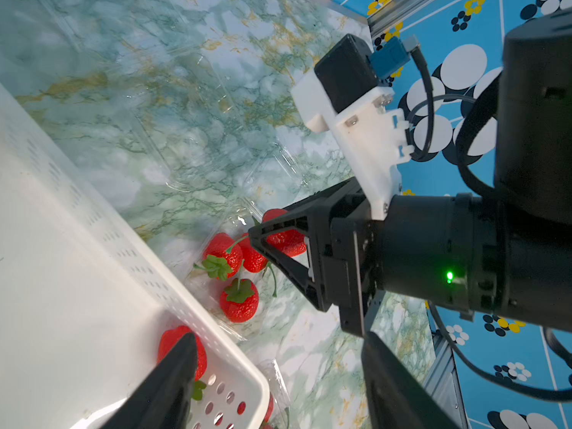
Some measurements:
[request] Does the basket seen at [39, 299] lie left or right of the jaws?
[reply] left
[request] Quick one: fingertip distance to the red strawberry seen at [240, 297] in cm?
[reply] 17.5
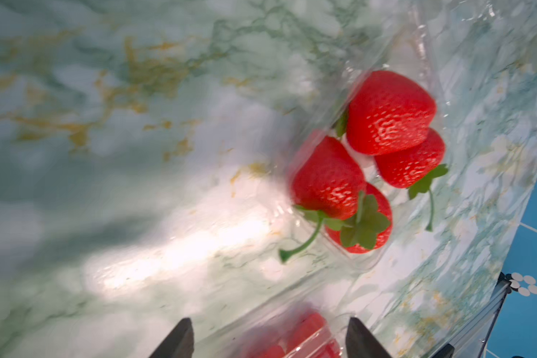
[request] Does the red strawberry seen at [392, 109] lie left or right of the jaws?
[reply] right
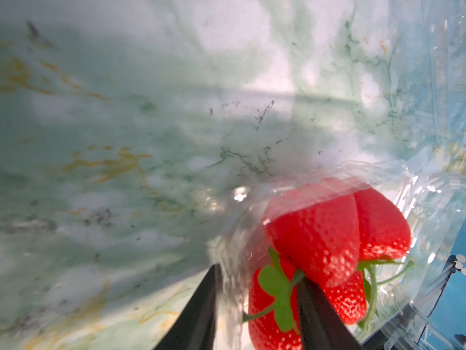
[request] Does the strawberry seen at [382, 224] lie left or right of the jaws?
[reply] right
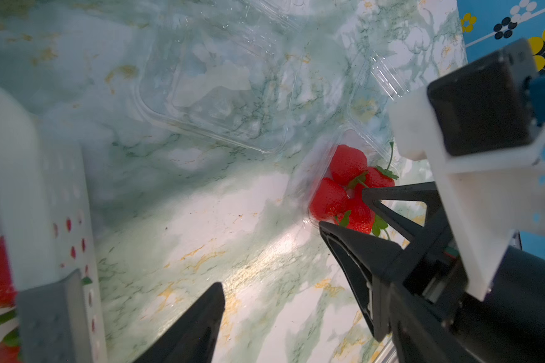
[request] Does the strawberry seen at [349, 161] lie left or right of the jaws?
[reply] right
